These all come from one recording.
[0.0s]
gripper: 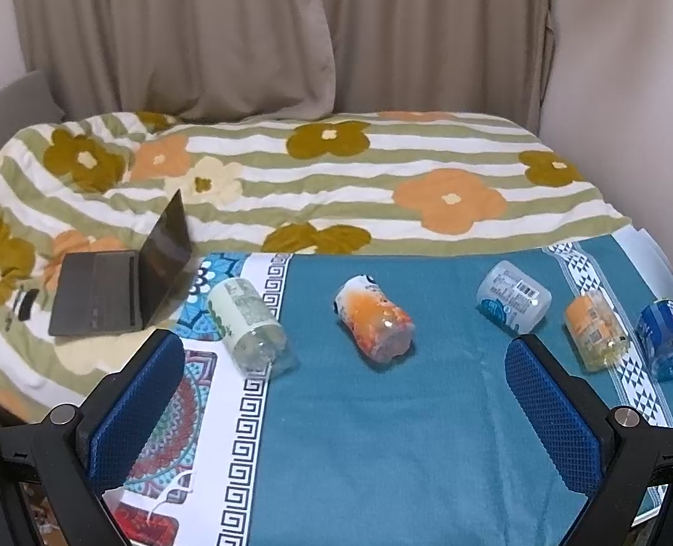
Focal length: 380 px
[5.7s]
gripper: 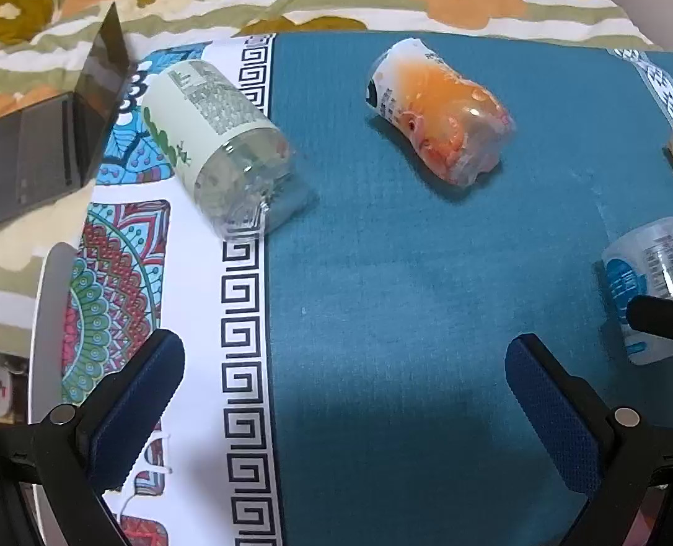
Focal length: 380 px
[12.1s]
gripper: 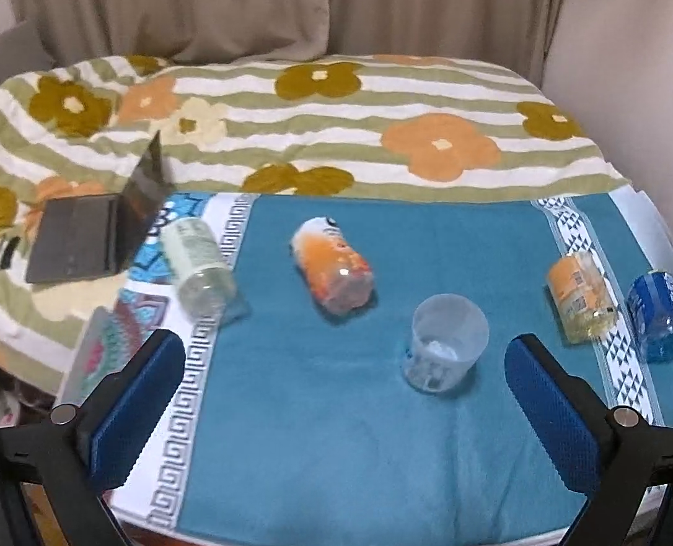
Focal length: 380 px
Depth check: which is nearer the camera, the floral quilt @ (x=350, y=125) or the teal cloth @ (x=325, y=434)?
teal cloth

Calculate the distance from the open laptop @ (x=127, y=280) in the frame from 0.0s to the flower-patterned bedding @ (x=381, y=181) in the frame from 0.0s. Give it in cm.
70

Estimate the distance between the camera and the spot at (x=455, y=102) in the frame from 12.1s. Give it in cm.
99

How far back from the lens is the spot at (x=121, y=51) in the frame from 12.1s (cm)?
120

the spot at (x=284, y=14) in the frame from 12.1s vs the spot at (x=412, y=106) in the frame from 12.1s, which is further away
spot at (x=284, y=14) in the frame from 12.1s

